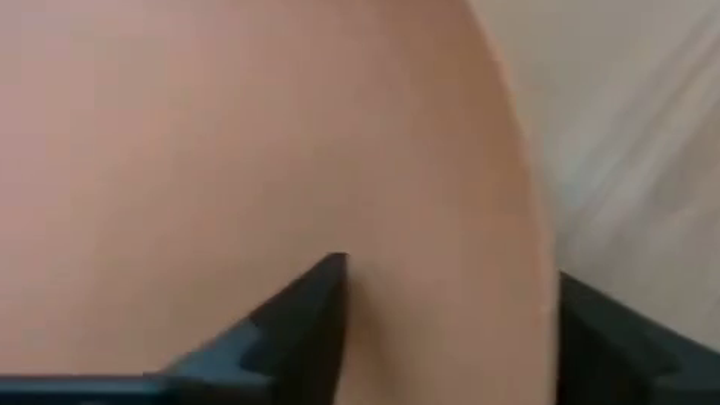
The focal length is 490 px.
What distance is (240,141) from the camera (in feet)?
0.375

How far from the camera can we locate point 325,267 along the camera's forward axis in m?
0.096

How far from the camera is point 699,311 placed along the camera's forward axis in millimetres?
104

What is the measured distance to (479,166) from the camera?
9.8 cm

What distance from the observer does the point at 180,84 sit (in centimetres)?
11.7

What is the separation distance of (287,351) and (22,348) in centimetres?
8.5

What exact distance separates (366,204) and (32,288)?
79 millimetres

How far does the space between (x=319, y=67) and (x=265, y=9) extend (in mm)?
19

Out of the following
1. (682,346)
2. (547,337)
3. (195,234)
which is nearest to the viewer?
(682,346)

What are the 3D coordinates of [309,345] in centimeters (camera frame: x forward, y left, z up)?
(7.1, 0.7, -2.0)

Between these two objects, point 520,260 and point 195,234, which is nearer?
point 520,260

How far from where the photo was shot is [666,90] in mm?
110

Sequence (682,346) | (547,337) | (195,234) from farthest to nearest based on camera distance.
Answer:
(195,234) > (547,337) > (682,346)

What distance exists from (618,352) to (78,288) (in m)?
0.111

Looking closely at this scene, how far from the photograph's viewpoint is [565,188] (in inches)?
4.31

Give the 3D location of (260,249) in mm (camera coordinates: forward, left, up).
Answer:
(112, 22, -10)

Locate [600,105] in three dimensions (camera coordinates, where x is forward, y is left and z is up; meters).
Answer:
(0.111, -0.056, 0.023)

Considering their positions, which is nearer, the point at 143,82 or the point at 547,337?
the point at 547,337

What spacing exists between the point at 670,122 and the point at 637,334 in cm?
6.5

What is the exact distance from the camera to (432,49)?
102mm

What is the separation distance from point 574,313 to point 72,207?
11.0 centimetres

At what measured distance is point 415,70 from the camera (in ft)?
0.341
